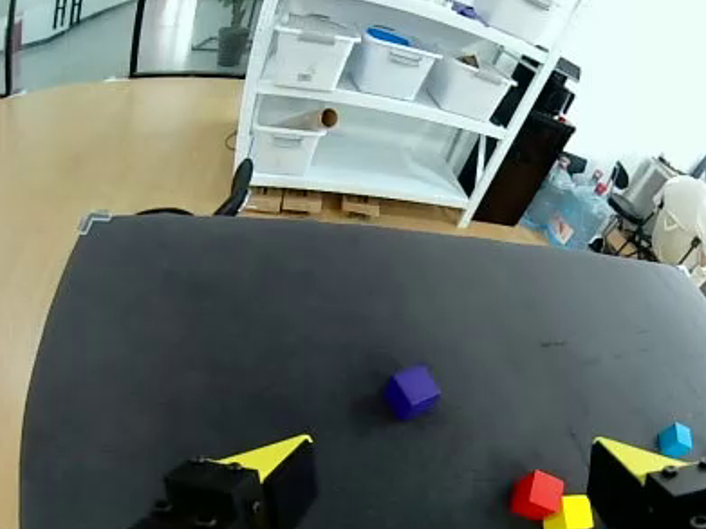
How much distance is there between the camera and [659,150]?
2143mm

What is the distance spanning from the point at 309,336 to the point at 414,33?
5.931 ft

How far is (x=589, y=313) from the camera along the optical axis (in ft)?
1.480

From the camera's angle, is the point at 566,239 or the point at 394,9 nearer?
the point at 394,9

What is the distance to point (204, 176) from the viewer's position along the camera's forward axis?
6.076ft

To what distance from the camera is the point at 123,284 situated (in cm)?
32.1

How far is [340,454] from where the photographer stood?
0.257 m

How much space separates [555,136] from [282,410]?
1.894 meters

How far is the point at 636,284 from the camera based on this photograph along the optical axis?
0.552 meters

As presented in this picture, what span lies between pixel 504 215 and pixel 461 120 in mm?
749

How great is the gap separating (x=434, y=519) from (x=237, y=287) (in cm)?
26.1

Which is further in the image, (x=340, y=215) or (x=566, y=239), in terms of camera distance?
(x=566, y=239)

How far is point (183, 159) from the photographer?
1916 millimetres

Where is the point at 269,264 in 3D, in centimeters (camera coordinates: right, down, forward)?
(-8.5, -0.1, 38.4)

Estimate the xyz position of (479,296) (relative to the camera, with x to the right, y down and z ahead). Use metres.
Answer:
(0.145, 0.037, 0.419)

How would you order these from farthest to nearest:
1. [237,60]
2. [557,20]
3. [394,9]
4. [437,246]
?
[237,60], [394,9], [557,20], [437,246]

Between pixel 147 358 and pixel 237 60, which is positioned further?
pixel 237 60

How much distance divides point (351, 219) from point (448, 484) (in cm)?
152.7

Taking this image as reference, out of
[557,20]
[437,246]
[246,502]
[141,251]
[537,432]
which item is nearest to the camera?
[246,502]

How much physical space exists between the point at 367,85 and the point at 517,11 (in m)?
0.666

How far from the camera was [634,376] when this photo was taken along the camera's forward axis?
37.9 centimetres

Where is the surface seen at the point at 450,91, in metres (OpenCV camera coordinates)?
(0.359, -0.720, 1.414)

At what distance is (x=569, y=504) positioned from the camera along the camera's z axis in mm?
217
